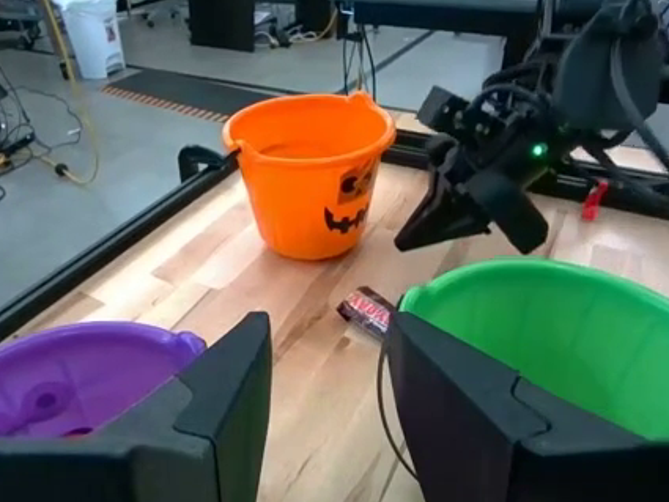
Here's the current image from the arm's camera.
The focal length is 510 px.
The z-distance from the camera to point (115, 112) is 316.3 centimeters.
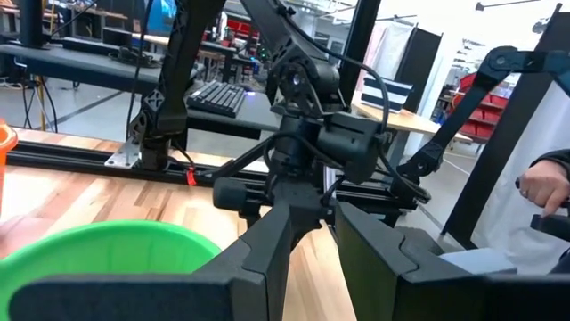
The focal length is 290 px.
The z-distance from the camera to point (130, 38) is 114.0 centimeters.
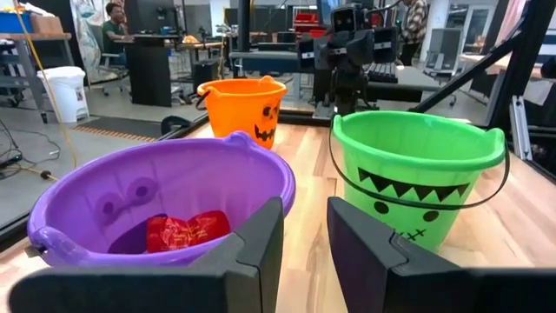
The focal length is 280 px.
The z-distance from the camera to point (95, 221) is 21.5 centimeters.
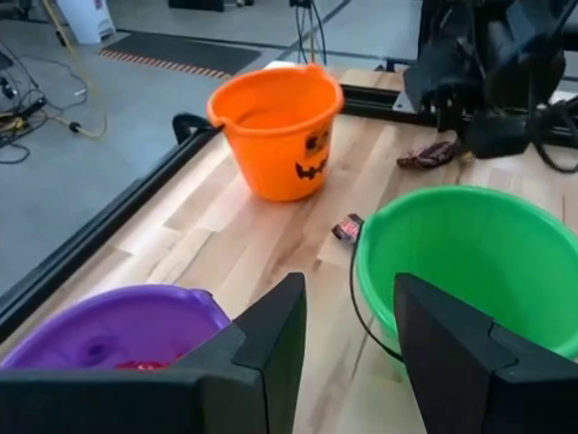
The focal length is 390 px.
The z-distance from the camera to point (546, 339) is 28.3 centimeters.
